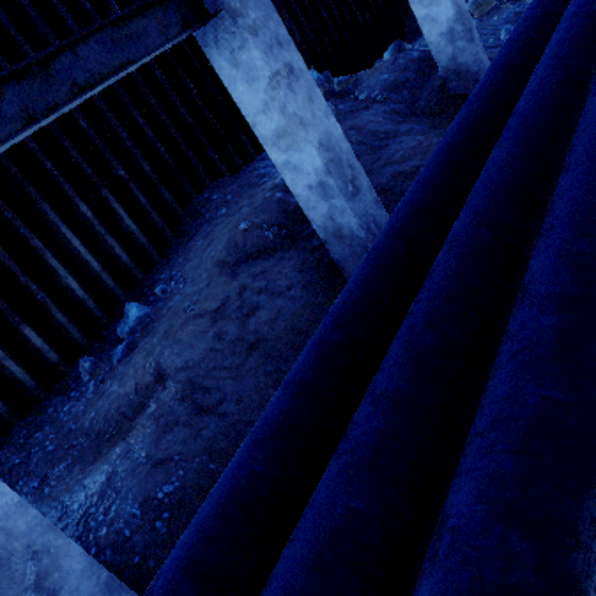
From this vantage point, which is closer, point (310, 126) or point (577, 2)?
point (310, 126)

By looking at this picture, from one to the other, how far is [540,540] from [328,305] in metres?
5.01

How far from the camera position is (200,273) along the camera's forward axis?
330 inches

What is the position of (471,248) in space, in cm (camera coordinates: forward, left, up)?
(415, -126, 34)

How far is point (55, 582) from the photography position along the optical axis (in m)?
3.50

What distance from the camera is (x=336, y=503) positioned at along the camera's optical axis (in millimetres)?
2772

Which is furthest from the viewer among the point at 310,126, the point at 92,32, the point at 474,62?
the point at 474,62

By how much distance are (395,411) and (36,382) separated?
6462 mm

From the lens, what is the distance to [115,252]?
9252mm

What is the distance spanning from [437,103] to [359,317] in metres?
7.28

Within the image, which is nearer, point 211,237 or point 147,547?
point 147,547

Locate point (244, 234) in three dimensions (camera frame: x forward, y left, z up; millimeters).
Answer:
(8466, 791, 906)

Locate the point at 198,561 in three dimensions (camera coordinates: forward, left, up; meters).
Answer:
(3.01, 0.55, -1.46)

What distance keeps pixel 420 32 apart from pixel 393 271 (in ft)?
49.1

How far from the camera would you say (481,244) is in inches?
164

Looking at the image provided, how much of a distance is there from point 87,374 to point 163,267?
2.44 metres

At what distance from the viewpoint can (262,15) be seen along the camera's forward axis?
5.95 metres

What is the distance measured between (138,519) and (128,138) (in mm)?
6760

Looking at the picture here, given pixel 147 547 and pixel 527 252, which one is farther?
pixel 147 547

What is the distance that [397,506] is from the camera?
2734 mm

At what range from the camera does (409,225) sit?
16.9 ft

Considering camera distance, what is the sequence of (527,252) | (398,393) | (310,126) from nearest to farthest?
(398,393)
(527,252)
(310,126)

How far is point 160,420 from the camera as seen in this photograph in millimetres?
6140
